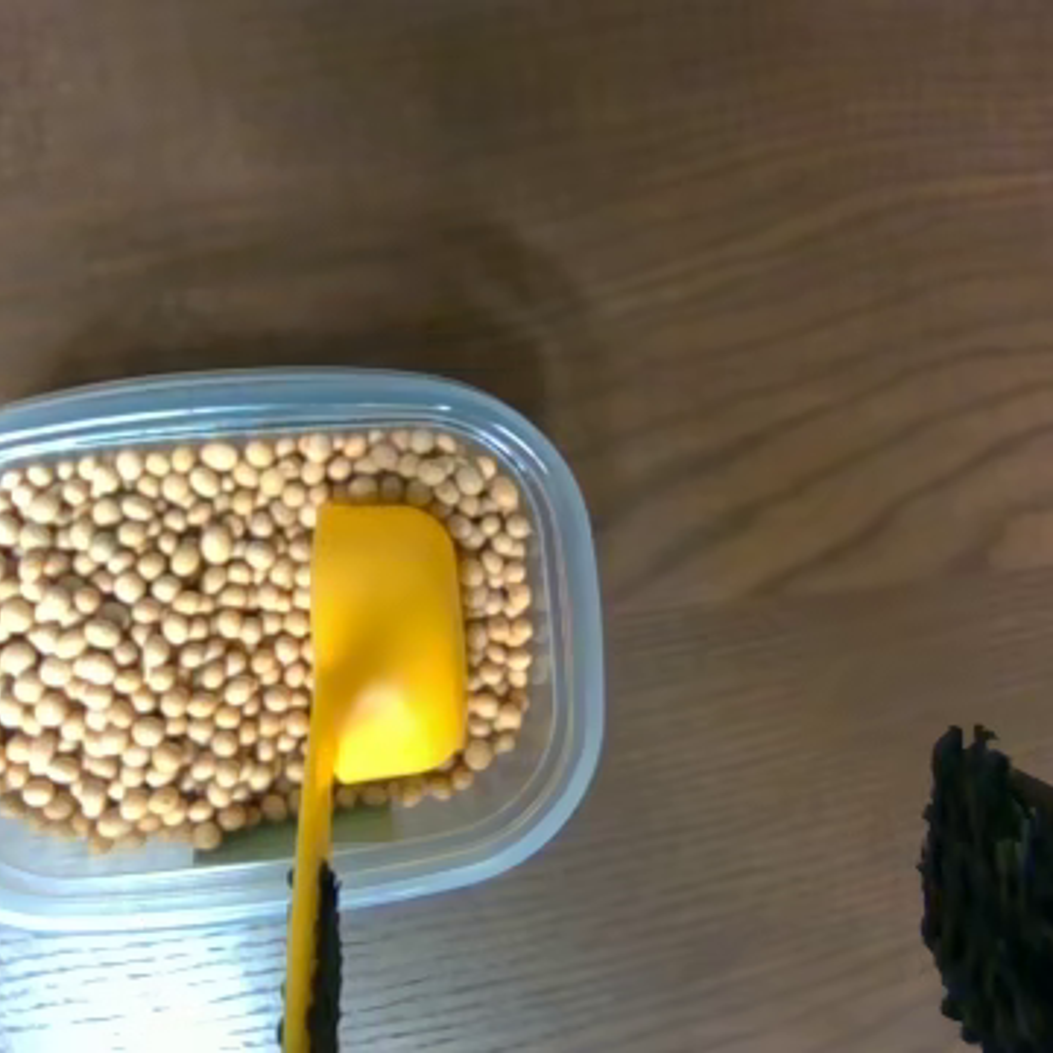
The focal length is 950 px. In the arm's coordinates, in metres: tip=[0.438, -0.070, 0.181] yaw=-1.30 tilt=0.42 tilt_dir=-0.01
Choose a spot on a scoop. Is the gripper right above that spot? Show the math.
Scoop: at (384, 644)
Spot straight below the gripper: (355, 669)
Offset right in the picture ≈ 0.007 m
Offset up in the picture ≈ 0.005 m
Picture right, in the arm's axes = (cos(yaw), sin(yaw)) = (cos(-1.30), sin(-1.30)) = (0.267, -0.964)
Picture up, in the arm's axes = (-sin(yaw), cos(yaw)) = (0.964, 0.267)
Move = offset right × picture right + offset up × picture up = 0.007 × (0.267, -0.964) + 0.005 × (0.964, 0.267) = (0.007, -0.005) m
Target = tip + move = (0.438, -0.070) + (0.007, -0.005) = (0.445, -0.075) m
Length of the move = √(0.007² + (-0.005)²) = 0.009 m
Lined up (within 0.02 m)? 0.009 < 0.02, so yes
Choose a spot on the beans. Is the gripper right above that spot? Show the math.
Beans: at (138, 644)
Spot straight below the gripper: (355, 669)
Offset right in the picture ≈ -0.049 m
Offset up in the picture ≈ 0.003 m
Picture right, in the arm's axes = (cos(yaw), sin(yaw)) = (cos(-1.30), sin(-1.30)) = (0.267, -0.964)
Picture up, in the arm's axes = (-sin(yaw), cos(yaw)) = (0.964, 0.267)
Move = offset right × picture right + offset up × picture up = -0.049 × (0.267, -0.964) + 0.003 × (0.964, 0.267) = (-0.010, 0.048) m
Target = tip + move = (0.438, -0.070) + (-0.010, 0.048) = (0.428, -0.022) m
Length of the move = √((-0.010)² + 0.048²) = 0.049 m
Lined up (within 0.02 m)? 0.049 ≥ 0.02, so no
